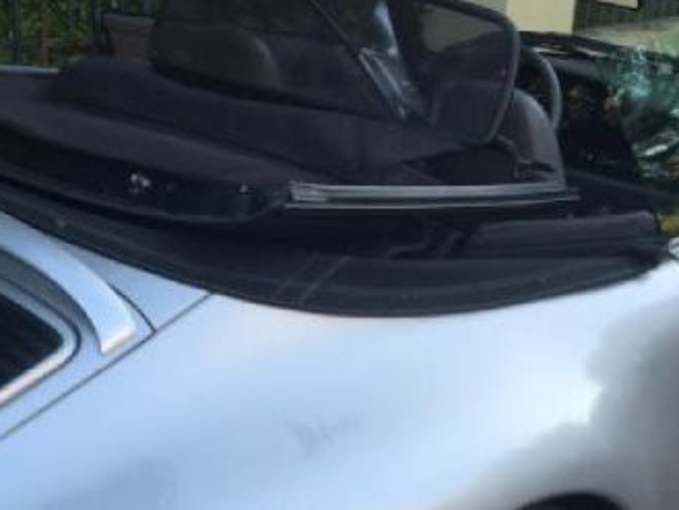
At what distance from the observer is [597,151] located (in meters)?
3.34

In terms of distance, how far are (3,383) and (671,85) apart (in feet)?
6.82

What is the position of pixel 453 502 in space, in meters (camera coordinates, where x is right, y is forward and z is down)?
(0.17, 2.14, 0.37)

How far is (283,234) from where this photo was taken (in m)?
2.28

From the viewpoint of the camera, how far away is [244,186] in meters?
2.24

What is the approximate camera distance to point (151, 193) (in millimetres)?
2341

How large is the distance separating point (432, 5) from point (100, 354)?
1.12 meters

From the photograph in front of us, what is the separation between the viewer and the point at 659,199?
3162 mm

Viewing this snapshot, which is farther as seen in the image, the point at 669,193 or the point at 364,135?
the point at 669,193

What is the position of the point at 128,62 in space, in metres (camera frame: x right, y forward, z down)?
(-0.44, 3.07, -0.40)

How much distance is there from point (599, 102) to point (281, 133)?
1062 millimetres

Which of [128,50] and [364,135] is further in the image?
[128,50]

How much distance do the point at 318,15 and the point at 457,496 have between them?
118 centimetres

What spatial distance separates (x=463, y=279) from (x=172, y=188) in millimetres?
499

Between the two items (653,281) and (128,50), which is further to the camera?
(128,50)

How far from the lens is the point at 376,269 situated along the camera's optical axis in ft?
7.65

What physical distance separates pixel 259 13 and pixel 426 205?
83cm

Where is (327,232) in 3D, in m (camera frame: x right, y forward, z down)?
(-0.02, 2.32, -0.04)

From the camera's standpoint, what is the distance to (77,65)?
2995mm

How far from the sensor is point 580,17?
6984mm

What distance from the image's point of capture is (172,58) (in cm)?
307
